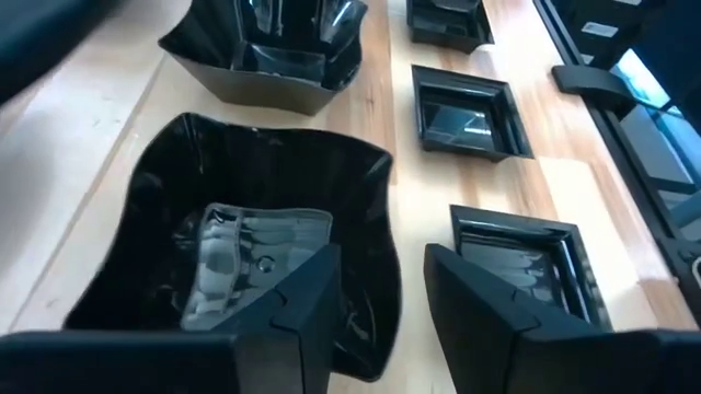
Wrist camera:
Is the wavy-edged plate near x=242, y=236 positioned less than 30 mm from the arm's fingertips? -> No
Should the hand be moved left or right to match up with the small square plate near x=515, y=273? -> right
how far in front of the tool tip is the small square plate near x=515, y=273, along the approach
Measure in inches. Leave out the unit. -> 1.5
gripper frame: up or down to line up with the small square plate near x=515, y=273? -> down
